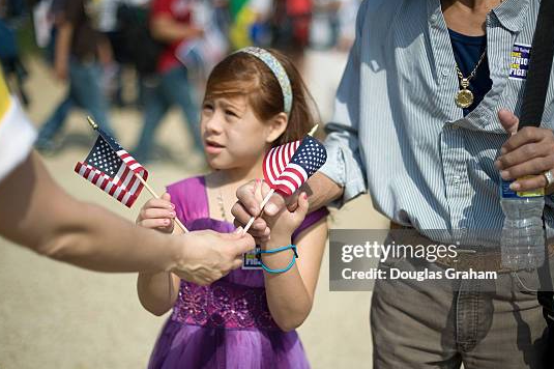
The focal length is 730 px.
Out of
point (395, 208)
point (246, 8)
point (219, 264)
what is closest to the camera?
point (219, 264)

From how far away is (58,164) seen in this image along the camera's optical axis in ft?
30.2

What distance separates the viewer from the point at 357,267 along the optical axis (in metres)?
2.81

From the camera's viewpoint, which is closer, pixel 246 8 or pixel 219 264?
pixel 219 264

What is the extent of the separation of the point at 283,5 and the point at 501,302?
713 centimetres

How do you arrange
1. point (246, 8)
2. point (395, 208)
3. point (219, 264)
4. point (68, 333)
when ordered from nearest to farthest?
point (219, 264)
point (395, 208)
point (68, 333)
point (246, 8)

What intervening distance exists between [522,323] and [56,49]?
7994mm

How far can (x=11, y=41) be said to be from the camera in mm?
9048

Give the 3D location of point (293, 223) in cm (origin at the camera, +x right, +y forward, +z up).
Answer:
(5, 237, -13)

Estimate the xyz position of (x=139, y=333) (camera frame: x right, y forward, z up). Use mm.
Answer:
(-944, 4986, -1018)

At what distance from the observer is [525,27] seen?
234 centimetres

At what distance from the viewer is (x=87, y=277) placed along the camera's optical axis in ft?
19.4

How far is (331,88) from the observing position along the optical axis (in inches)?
338

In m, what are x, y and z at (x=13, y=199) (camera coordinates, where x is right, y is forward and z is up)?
(-0.57, 1.57, -0.03)

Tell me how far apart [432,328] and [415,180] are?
0.51m

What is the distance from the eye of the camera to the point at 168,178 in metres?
8.59

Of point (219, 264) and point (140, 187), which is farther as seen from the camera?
point (140, 187)

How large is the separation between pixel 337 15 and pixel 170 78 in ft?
10.8

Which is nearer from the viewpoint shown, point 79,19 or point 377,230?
point 377,230

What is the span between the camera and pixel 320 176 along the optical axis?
2.59 metres

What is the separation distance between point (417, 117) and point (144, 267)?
1.09 meters

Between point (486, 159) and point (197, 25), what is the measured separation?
6.88 metres

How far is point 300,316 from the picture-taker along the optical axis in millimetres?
2530
